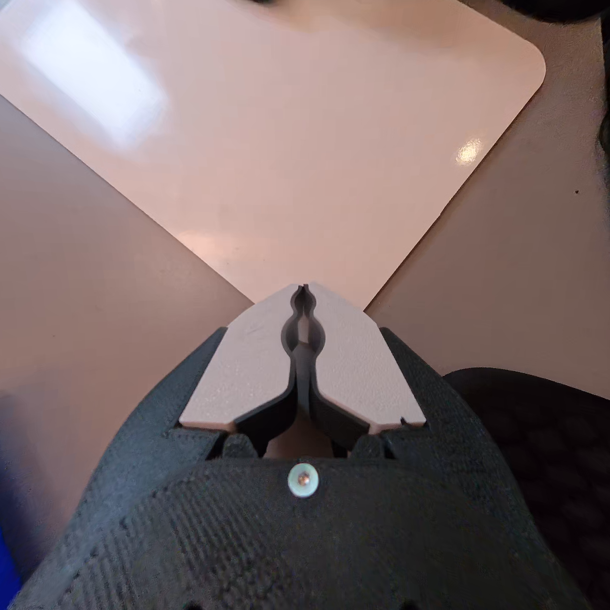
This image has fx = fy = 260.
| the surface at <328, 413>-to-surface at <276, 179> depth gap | 8.8 centimeters |
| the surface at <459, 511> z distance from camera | 4.6 centimeters |
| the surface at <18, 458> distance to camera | 14.5 centimeters |
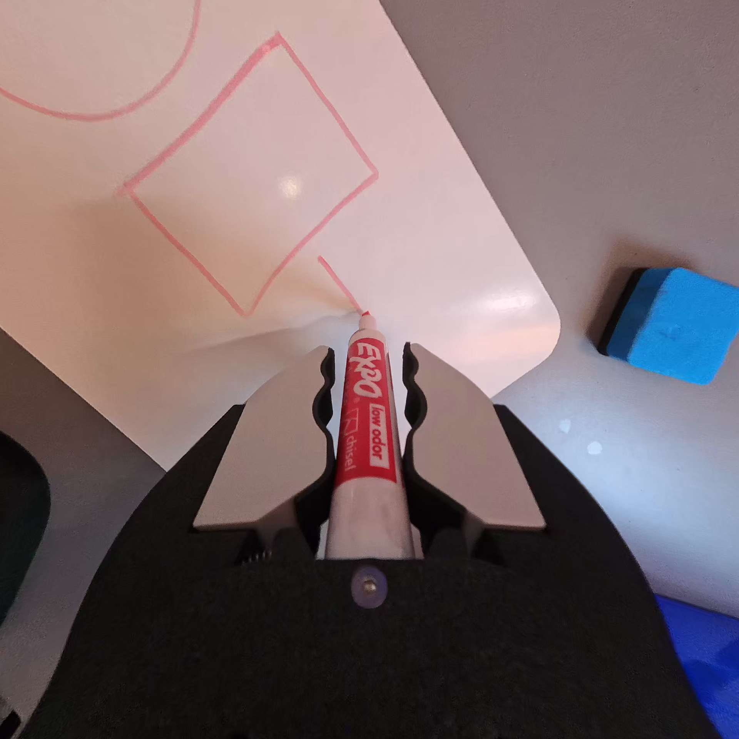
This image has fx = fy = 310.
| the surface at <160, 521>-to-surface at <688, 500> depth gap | 14.5 centimeters |
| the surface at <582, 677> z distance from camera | 4.1 centimeters |
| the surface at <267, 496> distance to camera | 6.7 centimeters |
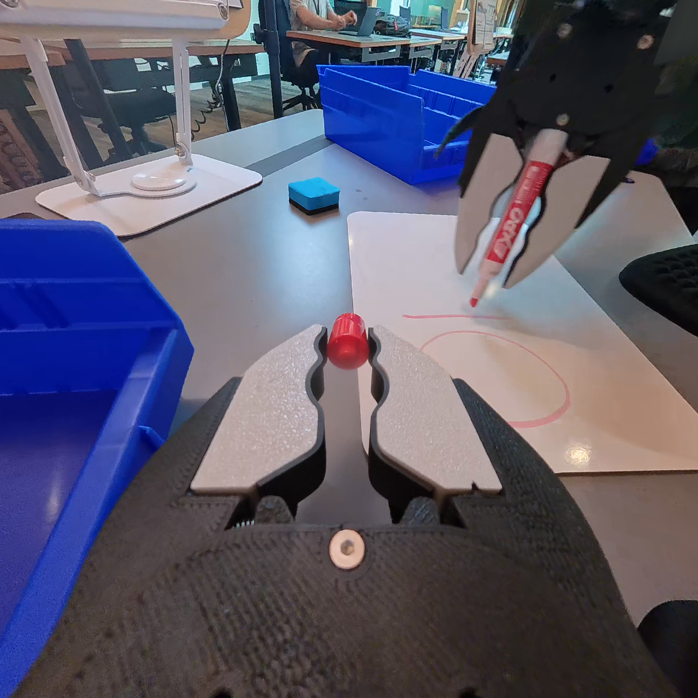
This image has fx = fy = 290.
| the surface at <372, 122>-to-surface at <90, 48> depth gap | 66.2 centimeters |
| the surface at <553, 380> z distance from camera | 21.2 centimeters |
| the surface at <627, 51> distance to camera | 15.8 centimeters |
